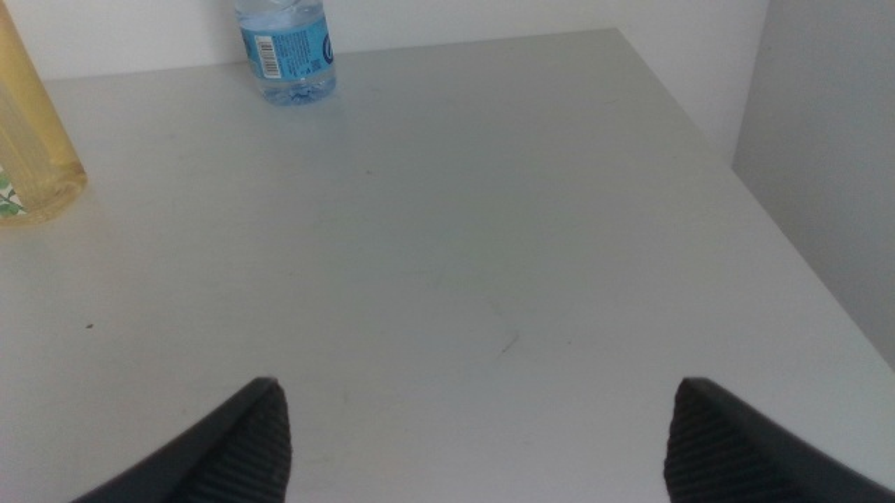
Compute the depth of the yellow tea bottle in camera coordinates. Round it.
0.41 metres
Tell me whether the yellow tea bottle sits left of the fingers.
Yes
